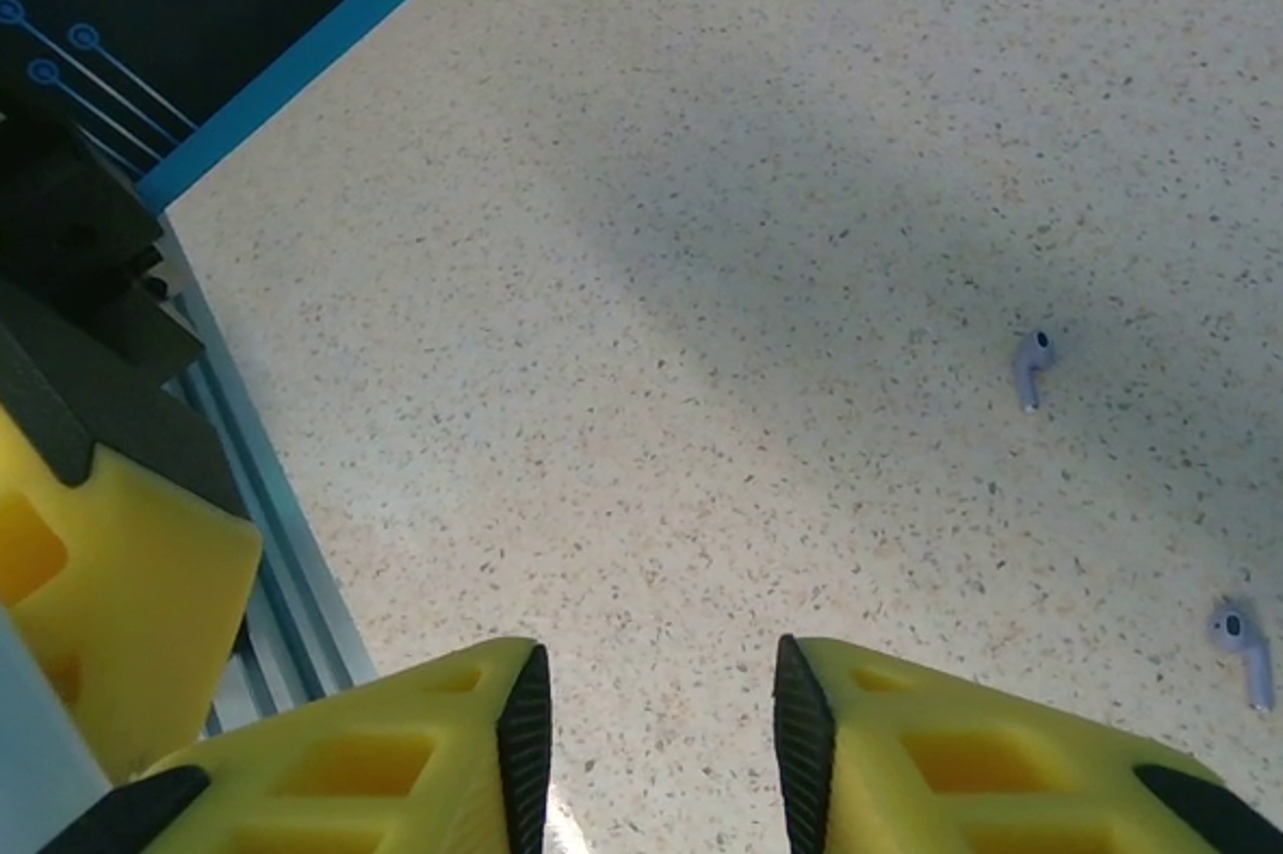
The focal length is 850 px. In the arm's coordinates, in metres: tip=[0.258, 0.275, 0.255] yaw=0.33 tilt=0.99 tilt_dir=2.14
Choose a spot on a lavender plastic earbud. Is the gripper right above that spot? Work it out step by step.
Lavender plastic earbud: at (1236, 636)
Where the gripper would land: (895, 770)
Offset right in the picture ≈ 0.113 m
Offset up in the picture ≈ 0.035 m
Picture right, in the arm's axes = (cos(yaw), sin(yaw)) = (cos(0.33), sin(0.33)) = (0.946, 0.324)
Picture up, in the arm's axes = (-sin(yaw), cos(yaw)) = (-0.324, 0.946)
Move = offset right × picture right + offset up × picture up = 0.113 × (0.946, 0.324) + 0.035 × (-0.324, 0.946) = (0.096, 0.070) m
Goal = tip + move = (0.258, 0.275) + (0.096, 0.070) = (0.354, 0.345) m
Distance to move = √(0.096² + 0.070²) = 0.119 m
Lined up (within 0.02 m)? 0.119 ≥ 0.02, so no
